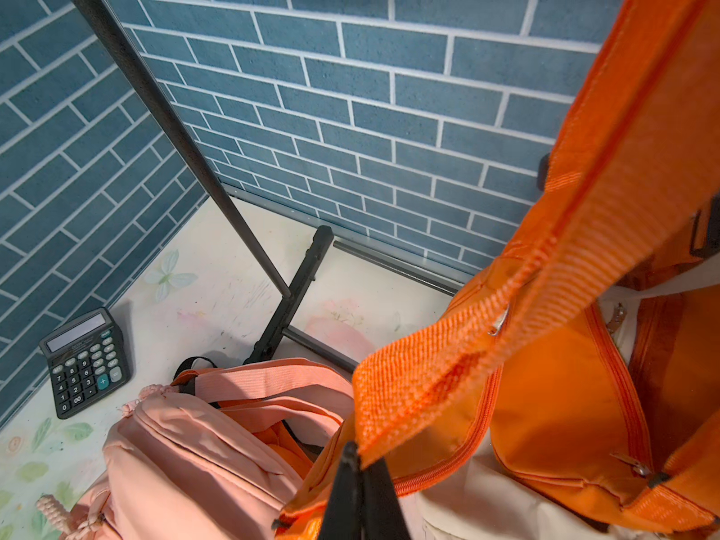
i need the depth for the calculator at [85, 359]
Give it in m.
Close to 0.509 meters.
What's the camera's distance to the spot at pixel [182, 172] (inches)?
It's 27.6 inches away.
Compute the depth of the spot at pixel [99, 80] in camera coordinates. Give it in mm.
About 516 millimeters.
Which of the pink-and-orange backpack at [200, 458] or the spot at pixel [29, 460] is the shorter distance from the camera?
Should be the pink-and-orange backpack at [200, 458].
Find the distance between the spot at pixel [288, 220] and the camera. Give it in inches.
About 25.8 inches.
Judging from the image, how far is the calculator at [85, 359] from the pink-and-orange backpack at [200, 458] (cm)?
Around 35.9 centimeters, point to point.
